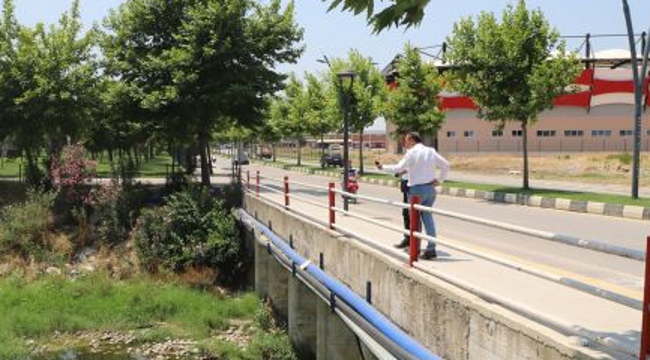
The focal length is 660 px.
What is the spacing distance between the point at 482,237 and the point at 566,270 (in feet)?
13.0

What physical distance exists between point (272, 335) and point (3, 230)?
1208cm

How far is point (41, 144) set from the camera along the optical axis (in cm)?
2471

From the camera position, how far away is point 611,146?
57.6 metres

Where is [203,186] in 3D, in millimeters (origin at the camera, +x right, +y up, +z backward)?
(-4350, -240, -23420)

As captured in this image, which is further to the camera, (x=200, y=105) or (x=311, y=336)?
(x=200, y=105)

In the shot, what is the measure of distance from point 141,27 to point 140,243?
7.79 meters

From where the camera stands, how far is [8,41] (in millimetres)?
23061

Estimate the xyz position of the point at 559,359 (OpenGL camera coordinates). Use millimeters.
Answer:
(1412, -1091, -4132)

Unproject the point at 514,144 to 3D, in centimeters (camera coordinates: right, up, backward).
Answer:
(1593, 294, -5830)

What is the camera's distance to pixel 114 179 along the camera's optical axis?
79.3 ft

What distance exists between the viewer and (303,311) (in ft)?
42.7

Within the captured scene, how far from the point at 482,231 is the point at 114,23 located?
15.8m

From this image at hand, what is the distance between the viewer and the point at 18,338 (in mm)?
15938

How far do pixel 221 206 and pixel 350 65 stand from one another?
2471 centimetres

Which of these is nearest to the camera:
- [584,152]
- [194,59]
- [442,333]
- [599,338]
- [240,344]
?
[599,338]

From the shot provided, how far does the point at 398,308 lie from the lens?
22.6 feet

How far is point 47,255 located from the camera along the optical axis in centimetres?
2132

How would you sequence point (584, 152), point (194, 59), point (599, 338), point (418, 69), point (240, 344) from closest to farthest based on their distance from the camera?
point (599, 338) < point (240, 344) < point (194, 59) < point (418, 69) < point (584, 152)

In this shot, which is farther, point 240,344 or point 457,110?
point 457,110

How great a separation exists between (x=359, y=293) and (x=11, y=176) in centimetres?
2950

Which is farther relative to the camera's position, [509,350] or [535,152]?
[535,152]

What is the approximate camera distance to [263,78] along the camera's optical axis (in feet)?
75.2
